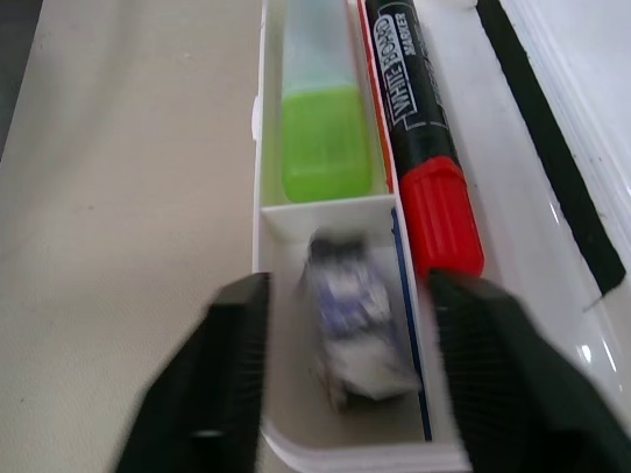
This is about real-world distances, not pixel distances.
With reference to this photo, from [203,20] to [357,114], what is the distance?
0.427ft

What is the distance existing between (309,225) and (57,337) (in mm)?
90

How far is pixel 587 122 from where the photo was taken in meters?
0.142

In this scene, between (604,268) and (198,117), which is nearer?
(604,268)

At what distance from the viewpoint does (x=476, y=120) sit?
16.4 centimetres

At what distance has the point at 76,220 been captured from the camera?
173 mm

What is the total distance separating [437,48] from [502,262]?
9.8 centimetres

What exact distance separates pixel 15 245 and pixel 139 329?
0.067m

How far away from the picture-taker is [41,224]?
0.174 m

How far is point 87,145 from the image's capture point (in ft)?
0.637

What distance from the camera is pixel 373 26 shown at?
0.172 m

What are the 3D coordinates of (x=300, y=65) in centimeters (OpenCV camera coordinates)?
(-0.5, -5.8, 15.7)

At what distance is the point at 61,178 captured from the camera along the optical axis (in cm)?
18.6

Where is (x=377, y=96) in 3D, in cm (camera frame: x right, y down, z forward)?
(2.1, -4.8, 15.7)

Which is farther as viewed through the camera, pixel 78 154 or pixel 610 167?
pixel 78 154

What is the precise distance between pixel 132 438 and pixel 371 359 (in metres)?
0.061

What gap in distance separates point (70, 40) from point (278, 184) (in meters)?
0.169

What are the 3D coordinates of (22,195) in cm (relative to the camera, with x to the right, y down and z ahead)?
(-11.8, -1.7, 18.3)

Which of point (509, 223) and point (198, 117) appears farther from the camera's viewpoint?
point (198, 117)

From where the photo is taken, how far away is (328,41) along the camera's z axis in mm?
163

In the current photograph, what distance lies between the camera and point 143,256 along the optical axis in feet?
0.524
